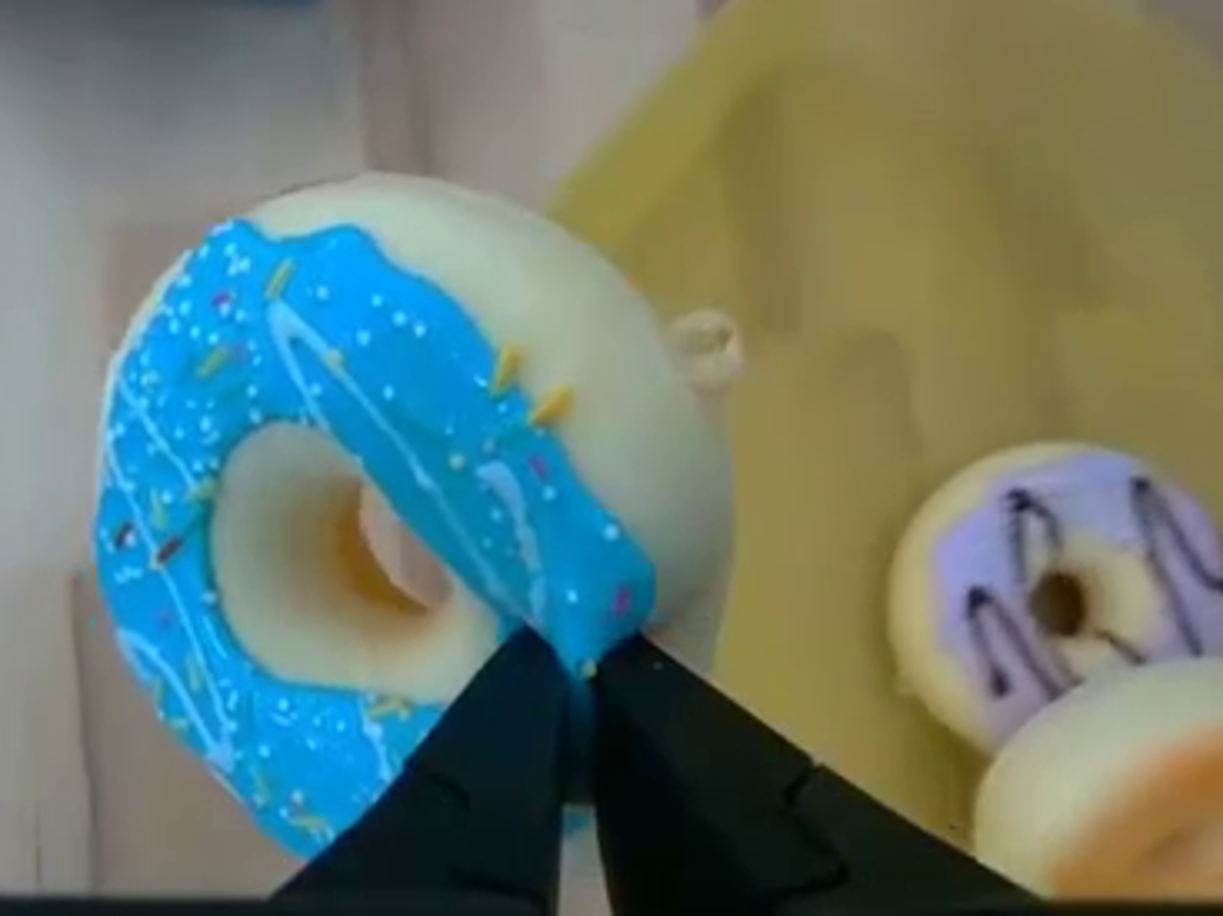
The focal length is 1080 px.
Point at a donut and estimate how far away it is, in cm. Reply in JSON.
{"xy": [1064, 571], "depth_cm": 26.5}
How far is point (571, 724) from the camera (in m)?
0.092
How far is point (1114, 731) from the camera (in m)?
0.235
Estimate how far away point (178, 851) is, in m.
0.276
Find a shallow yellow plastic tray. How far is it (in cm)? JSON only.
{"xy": [1028, 241], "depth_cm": 30.1}
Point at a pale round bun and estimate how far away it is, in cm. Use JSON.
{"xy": [1178, 787], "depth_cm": 23.0}
